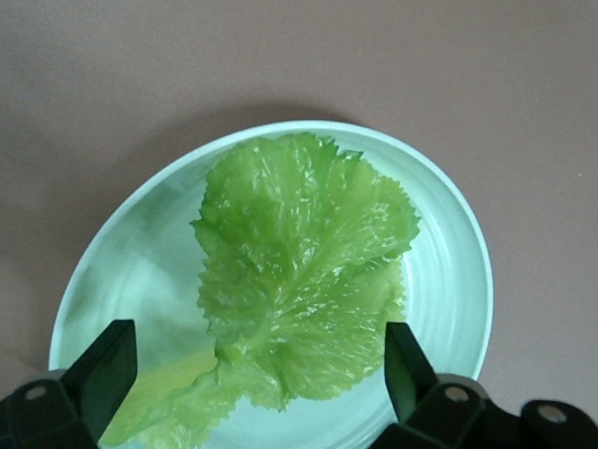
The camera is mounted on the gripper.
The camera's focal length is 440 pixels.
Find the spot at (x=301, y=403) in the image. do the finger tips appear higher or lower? higher
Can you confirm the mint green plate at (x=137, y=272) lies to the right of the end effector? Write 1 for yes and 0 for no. 0
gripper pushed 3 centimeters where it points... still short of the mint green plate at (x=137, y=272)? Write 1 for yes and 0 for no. 0
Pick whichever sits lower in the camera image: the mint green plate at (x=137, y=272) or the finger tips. the finger tips
